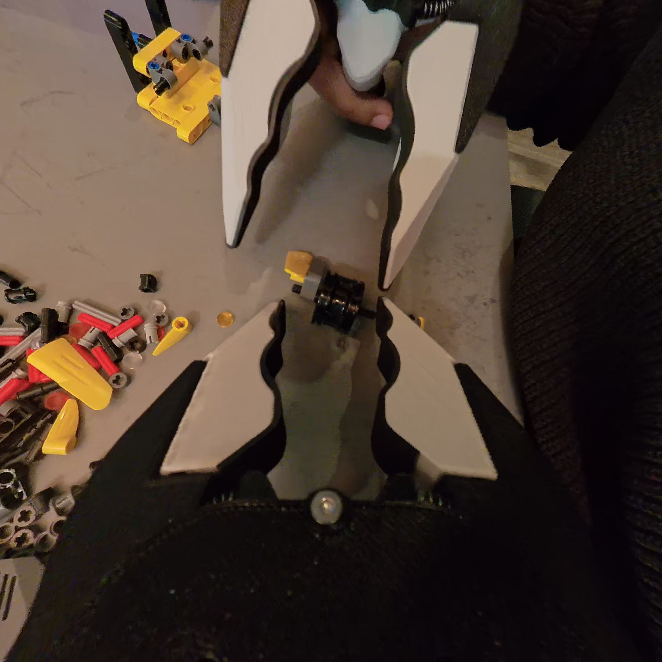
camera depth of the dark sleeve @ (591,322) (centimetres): 14
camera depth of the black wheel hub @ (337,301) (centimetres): 14
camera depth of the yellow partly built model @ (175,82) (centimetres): 16
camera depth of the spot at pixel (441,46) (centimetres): 10
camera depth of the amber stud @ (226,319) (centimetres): 15
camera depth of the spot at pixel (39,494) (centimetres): 11
